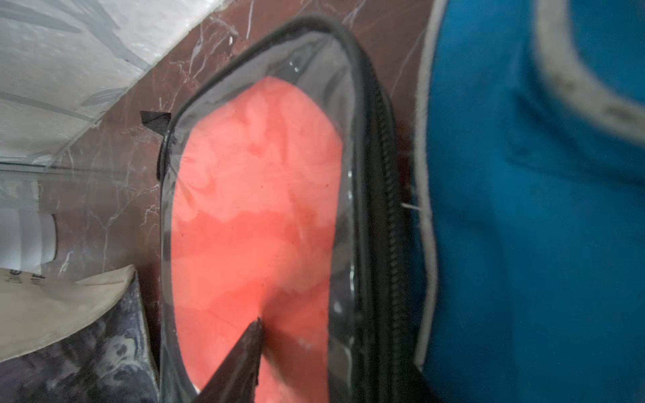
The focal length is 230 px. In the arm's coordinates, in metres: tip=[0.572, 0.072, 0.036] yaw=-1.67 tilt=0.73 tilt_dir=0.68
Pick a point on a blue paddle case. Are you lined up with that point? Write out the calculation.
Blue paddle case: at (523, 226)
Spot straight below the gripper: (336, 314)
Offset right in the image ~ 0.069 m
Offset up in the image ~ 0.043 m
Image right, in the arm's axes = (cos(yaw), sin(yaw)) = (cos(-1.67), sin(-1.67)) = (-0.099, -0.995)
Image up, in the arm's axes = (-sin(yaw), cos(yaw)) = (0.995, -0.099)
Move = offset right * image right + offset up * image up = 0.069 * (-0.099, -0.995) + 0.043 * (0.995, -0.099) = (0.036, -0.073) m
Goal = tip + move = (0.572, 0.072) + (0.036, -0.073) = (0.608, -0.001) m
Distance to move = sqrt(0.036**2 + (-0.073)**2) = 0.081 m
Lined up (within 0.02 m)? 0.081 >= 0.02, so no
